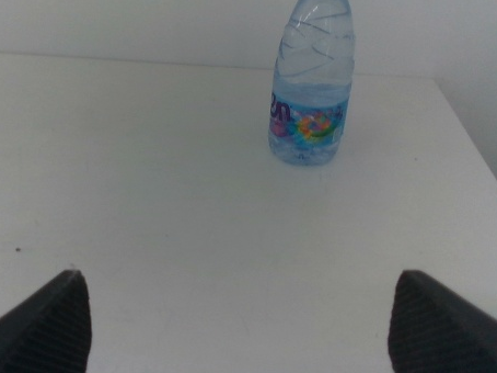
Input: left/right + up/down from the gripper's centerline to the bottle at (313, 71)
Report lengths in mm. Digits only. Use signs: + is right and up.
Output: 70, 11
Input: In the approach direction, what's the distance between the fingertips and the bottle at (313, 71)? Report lengths in mm. Digits only.
Output: 294
